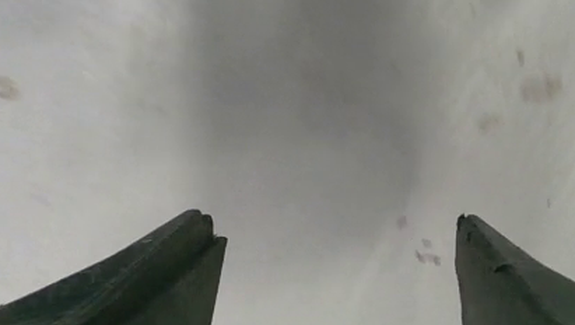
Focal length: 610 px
Camera-to-pixel <407, 306> range? (in cm) A rough figure will do.

20 centimetres

need distance pixel <407, 306> to pixel <374, 27>
(in cm) A rough figure will do.

9 centimetres

What's the camera depth reading for pixel <551, 199>? (in cm) A rough figure will do.

18 centimetres

farther from camera: pixel <374, 27> or pixel <193, 299>?

pixel <374, 27>

Pixel <297, 69> and pixel <374, 282>: which of them is farther from the lens?

pixel <374, 282>

